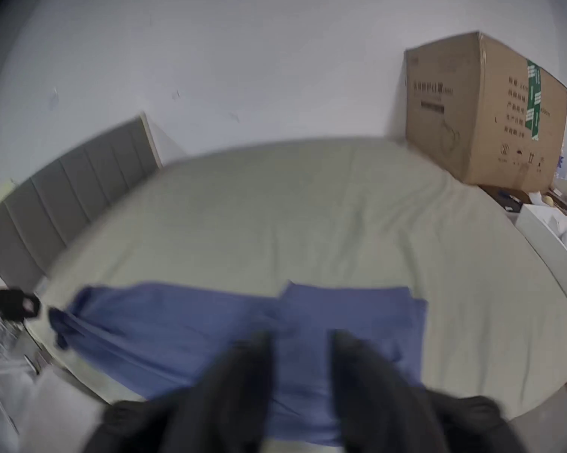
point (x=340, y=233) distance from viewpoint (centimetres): 38.6
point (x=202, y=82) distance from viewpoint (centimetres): 95.8
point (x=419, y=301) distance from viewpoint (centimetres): 23.6
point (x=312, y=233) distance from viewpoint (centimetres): 40.0
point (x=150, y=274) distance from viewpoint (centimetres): 38.1
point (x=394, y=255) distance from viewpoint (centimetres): 31.9
